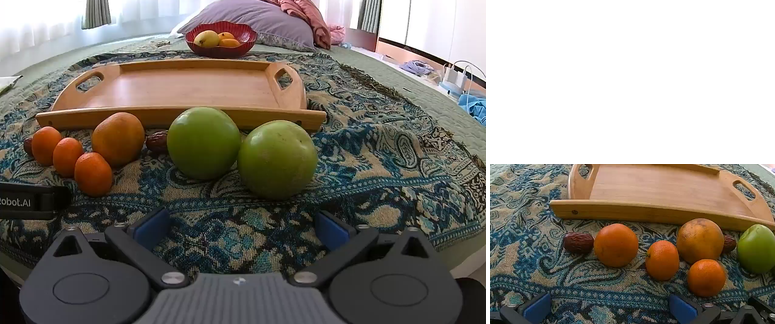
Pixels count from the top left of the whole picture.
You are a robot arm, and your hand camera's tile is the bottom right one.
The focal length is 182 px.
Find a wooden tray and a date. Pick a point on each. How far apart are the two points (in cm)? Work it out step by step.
Wooden tray: at (655, 180), depth ≈ 31.3 cm
Date: at (578, 243), depth ≈ 16.6 cm
Difference across the image ≈ 16.8 cm
Depth difference = 31.3 − 16.6 = 14.7 cm
Distance = √(difference across the image² + depth difference²) = √(16.8² + 14.7²) = 22.3 cm
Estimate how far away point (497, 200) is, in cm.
27.4
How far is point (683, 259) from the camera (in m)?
0.176
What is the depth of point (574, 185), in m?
0.233
